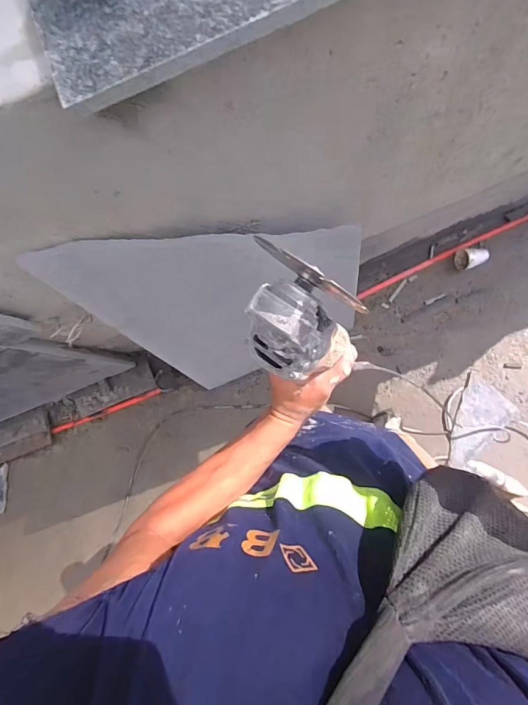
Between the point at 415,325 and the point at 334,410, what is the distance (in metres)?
0.425

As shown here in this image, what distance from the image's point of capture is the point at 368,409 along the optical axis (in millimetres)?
1340

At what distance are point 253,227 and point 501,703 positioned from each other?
0.744 metres

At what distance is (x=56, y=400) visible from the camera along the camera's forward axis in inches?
56.28

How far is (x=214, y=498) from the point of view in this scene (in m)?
0.408

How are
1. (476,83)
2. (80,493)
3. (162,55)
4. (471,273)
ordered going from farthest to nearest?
1. (80,493)
2. (471,273)
3. (476,83)
4. (162,55)

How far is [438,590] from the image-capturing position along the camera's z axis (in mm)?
227

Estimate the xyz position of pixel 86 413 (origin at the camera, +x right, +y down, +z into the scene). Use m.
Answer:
(-0.686, 0.235, 1.438)

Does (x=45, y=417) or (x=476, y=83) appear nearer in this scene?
(x=476, y=83)

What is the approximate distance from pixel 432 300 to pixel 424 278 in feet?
0.282

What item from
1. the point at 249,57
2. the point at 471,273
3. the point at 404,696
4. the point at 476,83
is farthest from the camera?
the point at 471,273

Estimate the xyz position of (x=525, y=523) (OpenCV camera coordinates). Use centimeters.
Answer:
(20.7, 13.5, 29.5)

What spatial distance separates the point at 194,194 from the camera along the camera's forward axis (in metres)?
0.585

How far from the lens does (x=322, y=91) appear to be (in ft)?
1.627

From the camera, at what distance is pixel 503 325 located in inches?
51.81

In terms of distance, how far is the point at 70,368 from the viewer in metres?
1.096

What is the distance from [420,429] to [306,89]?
3.741ft

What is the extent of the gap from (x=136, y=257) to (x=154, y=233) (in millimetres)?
66

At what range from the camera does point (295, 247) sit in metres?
0.775

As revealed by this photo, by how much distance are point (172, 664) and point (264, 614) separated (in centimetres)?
5.3

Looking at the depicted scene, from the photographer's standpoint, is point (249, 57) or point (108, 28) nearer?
point (108, 28)

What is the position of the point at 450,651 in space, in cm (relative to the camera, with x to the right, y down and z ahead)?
(10.9, 17.4, 21.7)
